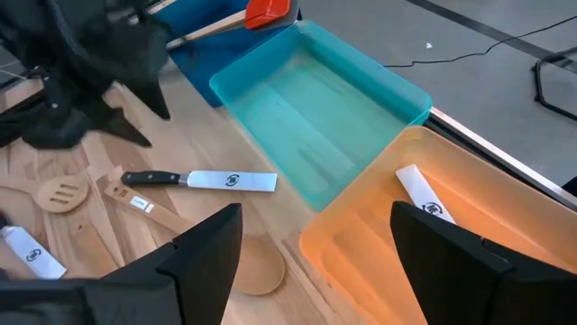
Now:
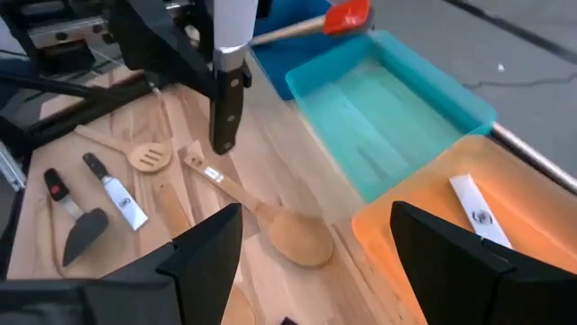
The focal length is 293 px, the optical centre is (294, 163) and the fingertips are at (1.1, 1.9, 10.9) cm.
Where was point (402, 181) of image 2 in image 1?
[352, 182]
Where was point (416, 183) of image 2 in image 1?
[365, 182]
